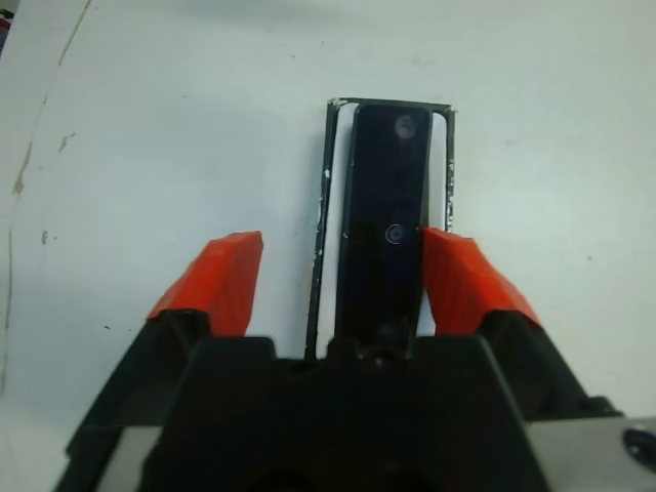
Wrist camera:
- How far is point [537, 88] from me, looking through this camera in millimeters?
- 132 mm
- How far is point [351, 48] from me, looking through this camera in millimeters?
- 145 mm
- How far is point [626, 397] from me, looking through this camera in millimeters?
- 116 mm
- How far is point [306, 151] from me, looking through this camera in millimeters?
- 142 mm
